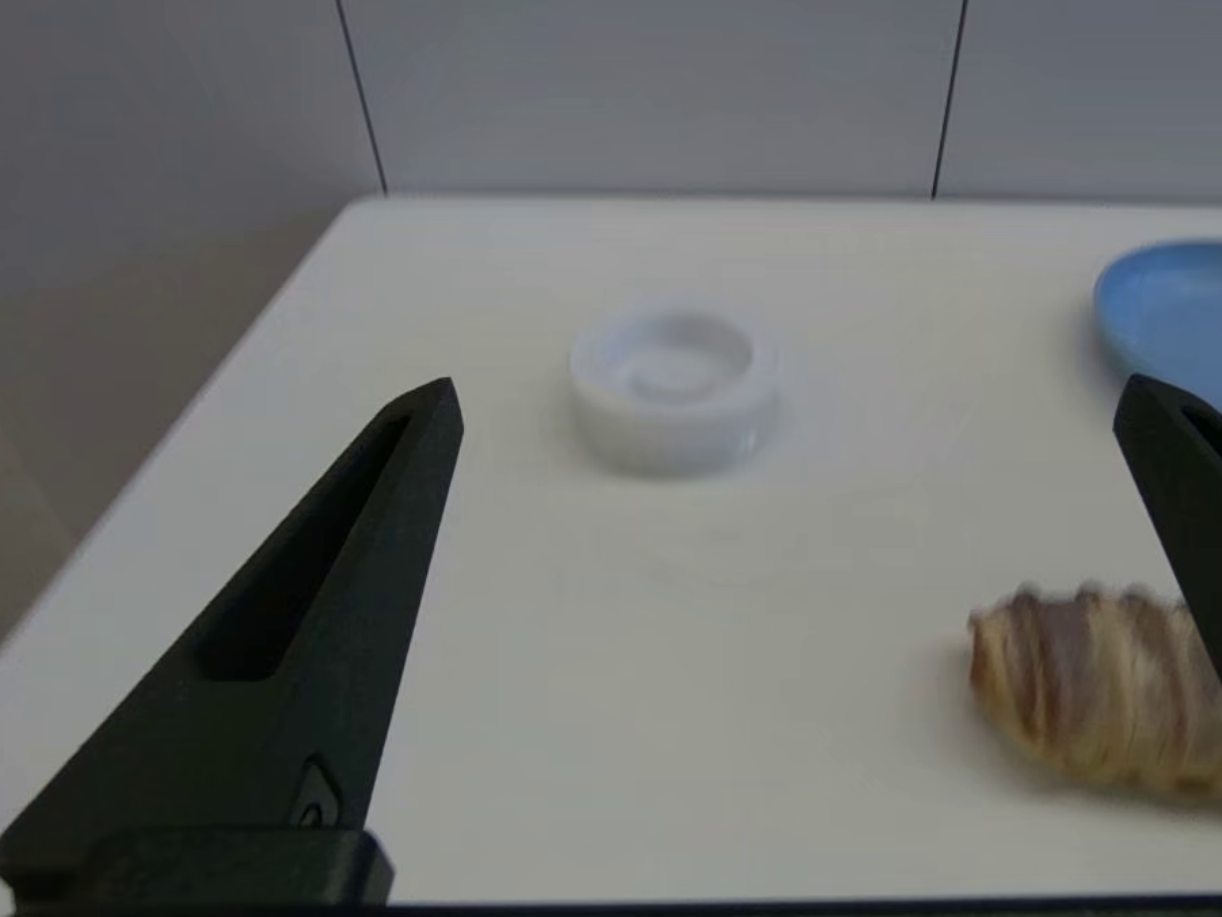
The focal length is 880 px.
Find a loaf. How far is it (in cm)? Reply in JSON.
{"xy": [1095, 688], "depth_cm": 27.5}
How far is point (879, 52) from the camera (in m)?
0.567
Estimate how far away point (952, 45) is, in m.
0.565
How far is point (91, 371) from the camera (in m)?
0.742
